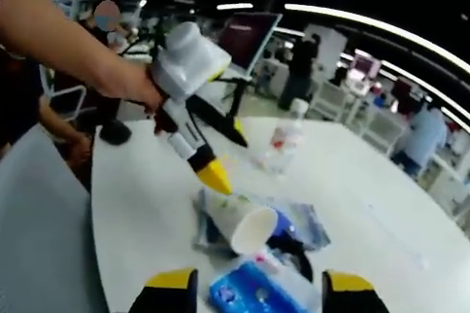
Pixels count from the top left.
Towing the bottle at (286, 139) and the cup at (245, 222) away from the lens together, is the cup at (245, 222) the trailing one?
a: yes
b: no
a
If the arm drove the camera straight at either of the cup at (245, 222) or the bottle at (286, 139) at the same speed, which would leave less time to stop before impact?
a: the cup
b: the bottle
a
If this photo were flipped upside down, would the bottle at (286, 139) appear below the cup at (245, 222)?
a: no
b: yes
b
